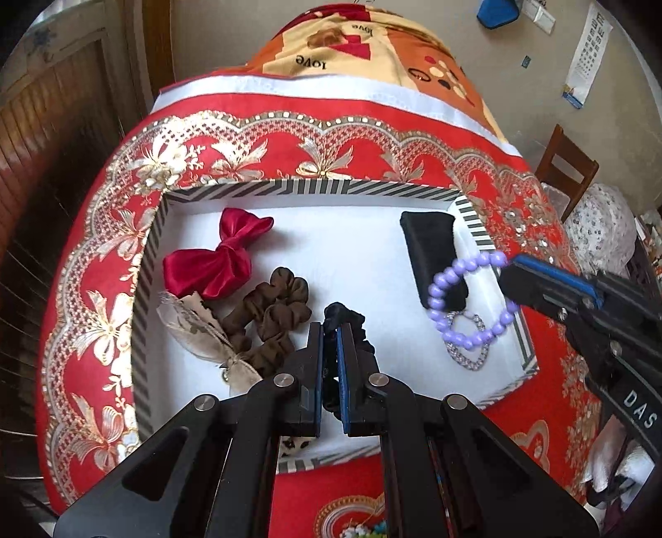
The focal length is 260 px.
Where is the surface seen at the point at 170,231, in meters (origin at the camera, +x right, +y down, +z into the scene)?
(-0.146, -0.037, 0.203)

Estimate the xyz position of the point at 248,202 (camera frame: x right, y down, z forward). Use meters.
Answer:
(-0.077, -0.067, 0.232)

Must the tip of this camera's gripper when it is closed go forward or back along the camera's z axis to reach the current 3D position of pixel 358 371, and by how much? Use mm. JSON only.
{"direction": "back", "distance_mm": 45}

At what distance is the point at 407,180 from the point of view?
31.6 cm

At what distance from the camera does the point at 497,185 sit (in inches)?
13.99

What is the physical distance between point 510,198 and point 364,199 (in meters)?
0.31

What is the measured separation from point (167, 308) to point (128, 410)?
104 millimetres

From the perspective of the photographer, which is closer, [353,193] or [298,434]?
[298,434]

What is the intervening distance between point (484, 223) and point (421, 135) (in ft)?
0.53

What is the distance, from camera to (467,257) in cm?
26.4

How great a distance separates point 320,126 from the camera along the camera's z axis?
297 mm

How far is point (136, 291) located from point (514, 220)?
497 millimetres

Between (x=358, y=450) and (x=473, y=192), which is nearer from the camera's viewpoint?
(x=358, y=450)

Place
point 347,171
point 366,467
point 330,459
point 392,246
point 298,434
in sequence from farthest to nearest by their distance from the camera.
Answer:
point 347,171, point 392,246, point 366,467, point 330,459, point 298,434

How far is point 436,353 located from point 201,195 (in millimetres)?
256

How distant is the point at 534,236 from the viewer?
1.080ft

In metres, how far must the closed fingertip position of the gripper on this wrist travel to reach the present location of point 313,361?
0.04

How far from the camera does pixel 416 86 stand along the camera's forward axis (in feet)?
1.11

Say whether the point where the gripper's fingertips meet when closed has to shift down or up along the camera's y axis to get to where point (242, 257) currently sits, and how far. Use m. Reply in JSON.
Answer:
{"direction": "up", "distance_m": 0.045}

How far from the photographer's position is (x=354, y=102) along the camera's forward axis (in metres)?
0.31

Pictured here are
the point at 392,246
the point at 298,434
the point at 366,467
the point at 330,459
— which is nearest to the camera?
the point at 298,434

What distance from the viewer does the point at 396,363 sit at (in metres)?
0.19

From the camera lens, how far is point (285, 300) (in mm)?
184

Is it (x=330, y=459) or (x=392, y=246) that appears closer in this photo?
(x=330, y=459)

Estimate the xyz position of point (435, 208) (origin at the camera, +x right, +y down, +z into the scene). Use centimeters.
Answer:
(13.4, -7.8, 28.9)

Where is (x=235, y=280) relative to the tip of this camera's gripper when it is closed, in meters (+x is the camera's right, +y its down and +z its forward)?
(-0.064, -0.029, 0.038)

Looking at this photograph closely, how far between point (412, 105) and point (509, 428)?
45.5 cm
